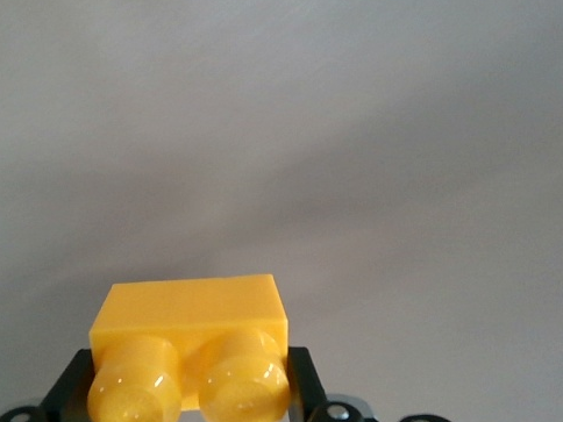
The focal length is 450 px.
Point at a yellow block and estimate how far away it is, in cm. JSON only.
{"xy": [191, 343], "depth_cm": 13.7}
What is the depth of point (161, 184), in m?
0.26
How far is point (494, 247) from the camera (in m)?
0.29
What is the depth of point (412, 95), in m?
0.26
